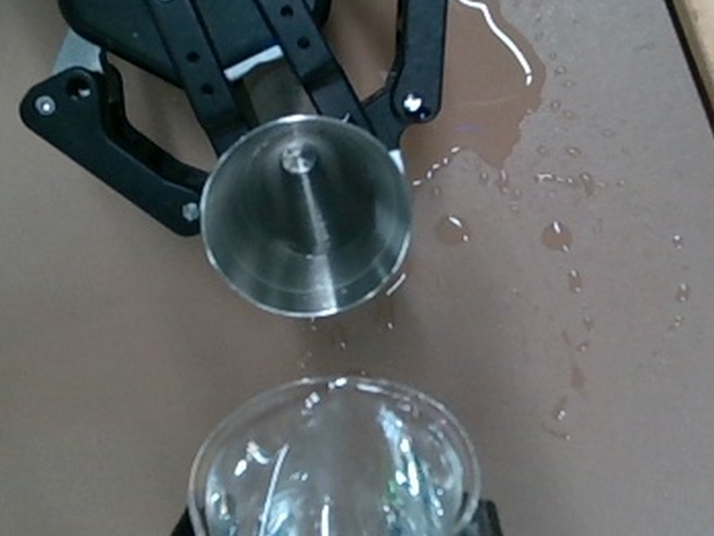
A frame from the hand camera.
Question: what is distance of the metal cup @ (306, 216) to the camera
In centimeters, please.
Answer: Approx. 16.8 centimeters

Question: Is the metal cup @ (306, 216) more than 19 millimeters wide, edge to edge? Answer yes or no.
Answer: Yes

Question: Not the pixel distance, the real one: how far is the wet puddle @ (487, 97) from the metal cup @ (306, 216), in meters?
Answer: Approx. 0.150 meters

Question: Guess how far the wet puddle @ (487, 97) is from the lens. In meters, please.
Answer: Approx. 0.299 meters

